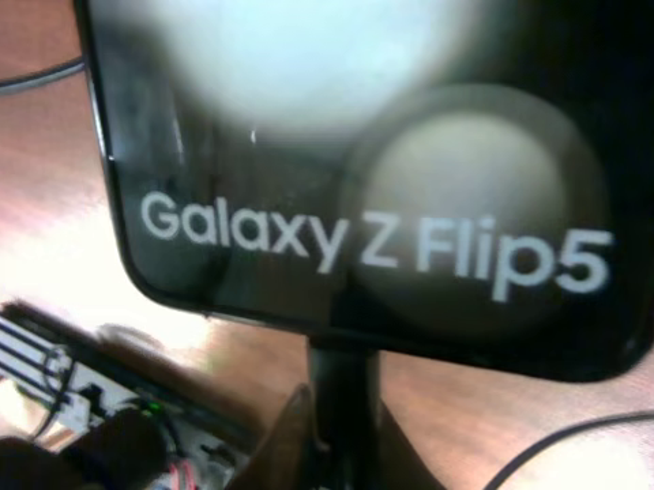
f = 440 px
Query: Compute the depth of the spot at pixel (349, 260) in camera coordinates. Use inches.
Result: 2.5 inches
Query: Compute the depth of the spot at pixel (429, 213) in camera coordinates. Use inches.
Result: 2.3 inches
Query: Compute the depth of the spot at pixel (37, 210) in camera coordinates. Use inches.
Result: 15.8 inches
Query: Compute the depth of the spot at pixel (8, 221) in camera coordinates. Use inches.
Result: 16.4 inches
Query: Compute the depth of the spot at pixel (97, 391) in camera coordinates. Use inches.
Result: 14.5 inches
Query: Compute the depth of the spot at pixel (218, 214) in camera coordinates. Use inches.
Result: 2.7 inches
